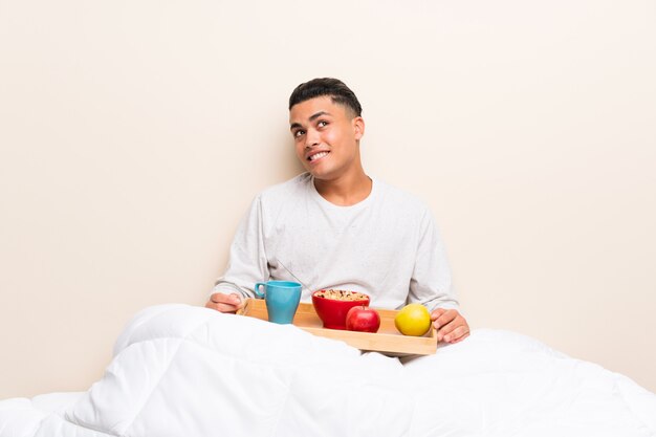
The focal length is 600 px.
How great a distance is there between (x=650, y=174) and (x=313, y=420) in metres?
1.51

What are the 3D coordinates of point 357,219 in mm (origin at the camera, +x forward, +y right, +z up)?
(1830, 92, -3)

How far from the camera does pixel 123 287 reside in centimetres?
194

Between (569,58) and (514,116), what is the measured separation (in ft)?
0.86

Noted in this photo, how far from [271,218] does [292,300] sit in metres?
0.43

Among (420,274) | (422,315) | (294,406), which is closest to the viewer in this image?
(294,406)

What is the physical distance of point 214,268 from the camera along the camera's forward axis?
6.42ft

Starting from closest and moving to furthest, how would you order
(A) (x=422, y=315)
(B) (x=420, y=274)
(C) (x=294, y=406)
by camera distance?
1. (C) (x=294, y=406)
2. (A) (x=422, y=315)
3. (B) (x=420, y=274)

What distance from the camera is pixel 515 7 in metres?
1.94

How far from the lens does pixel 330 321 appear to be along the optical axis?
149 cm

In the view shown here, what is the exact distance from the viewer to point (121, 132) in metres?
1.94

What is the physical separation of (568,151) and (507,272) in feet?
1.46

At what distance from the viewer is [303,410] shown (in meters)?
1.01

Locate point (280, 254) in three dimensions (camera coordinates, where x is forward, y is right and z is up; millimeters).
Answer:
(1831, -147, -110)

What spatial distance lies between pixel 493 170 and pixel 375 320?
0.78 metres

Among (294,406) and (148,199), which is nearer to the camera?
(294,406)

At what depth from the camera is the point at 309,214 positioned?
72.4 inches

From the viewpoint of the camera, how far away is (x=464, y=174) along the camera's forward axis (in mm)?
1954

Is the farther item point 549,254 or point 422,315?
point 549,254

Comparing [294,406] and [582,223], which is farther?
[582,223]

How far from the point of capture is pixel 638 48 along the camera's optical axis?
1.94m

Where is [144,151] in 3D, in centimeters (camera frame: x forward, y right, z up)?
(194, -60, 22)

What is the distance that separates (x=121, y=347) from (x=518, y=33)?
153 centimetres
